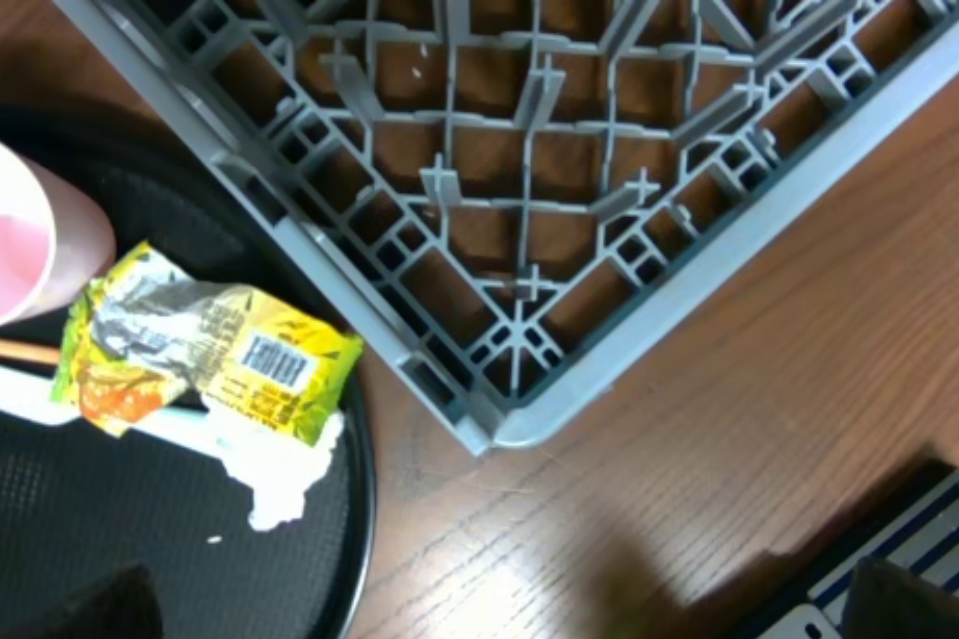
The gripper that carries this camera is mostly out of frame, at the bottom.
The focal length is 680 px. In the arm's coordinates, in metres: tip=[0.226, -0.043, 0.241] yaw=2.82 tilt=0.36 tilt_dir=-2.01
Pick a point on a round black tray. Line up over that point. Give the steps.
Round black tray: pixel (1, 508)
Going straight down, the gripper lands at: (484, 434)
Offset right in the image ≈ -0.243 m
Offset up in the image ≈ -0.056 m
Image right, in the arm's axes = (cos(yaw), sin(yaw)) = (cos(2.82), sin(2.82)) = (-0.949, 0.316)
Image up, in the arm's axes = (-sin(yaw), cos(yaw)) = (-0.316, -0.949)
Move = offset right * image right + offset up * image up = -0.243 * (-0.949, 0.316) + (-0.056) * (-0.316, -0.949) = (0.248, -0.024) m
Goal = tip + move = (0.226, -0.043) + (0.248, -0.024) = (0.474, -0.067) m
Distance to move = sqrt(0.248^2 + (-0.024)^2) = 0.249 m
Lined up already (within 0.02 m)? 0.249 >= 0.02, so no
